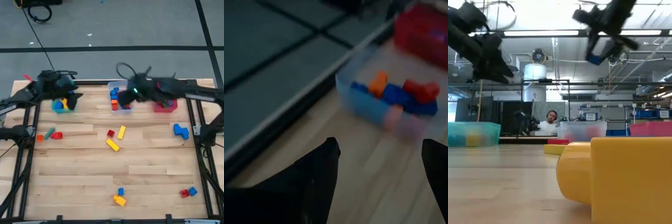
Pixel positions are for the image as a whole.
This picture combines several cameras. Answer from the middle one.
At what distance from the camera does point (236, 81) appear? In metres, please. 1.589 metres
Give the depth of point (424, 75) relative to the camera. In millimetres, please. 430 millimetres
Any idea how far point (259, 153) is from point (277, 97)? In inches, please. 48.4 inches
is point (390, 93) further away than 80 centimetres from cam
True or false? False
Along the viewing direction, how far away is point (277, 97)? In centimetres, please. 148.9 centimetres
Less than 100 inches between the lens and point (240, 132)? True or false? True
